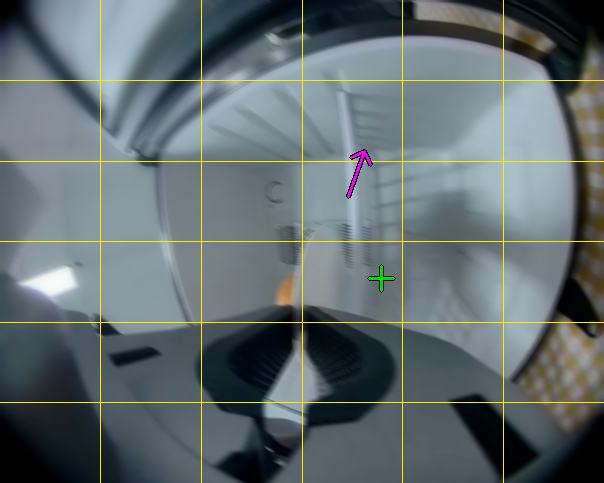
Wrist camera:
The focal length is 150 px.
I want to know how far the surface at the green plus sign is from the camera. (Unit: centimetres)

28.6 cm, roughly.

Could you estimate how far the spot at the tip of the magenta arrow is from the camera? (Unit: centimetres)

About 23.7 cm.

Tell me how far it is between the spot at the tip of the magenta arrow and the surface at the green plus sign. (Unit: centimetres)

Just about 24.1 cm.

